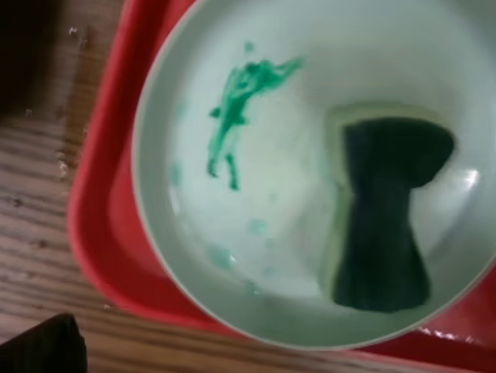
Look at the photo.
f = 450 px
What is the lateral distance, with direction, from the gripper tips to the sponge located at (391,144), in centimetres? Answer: Approximately 3.3 centimetres right.
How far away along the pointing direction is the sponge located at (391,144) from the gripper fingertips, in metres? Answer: About 0.101 metres along the axis.
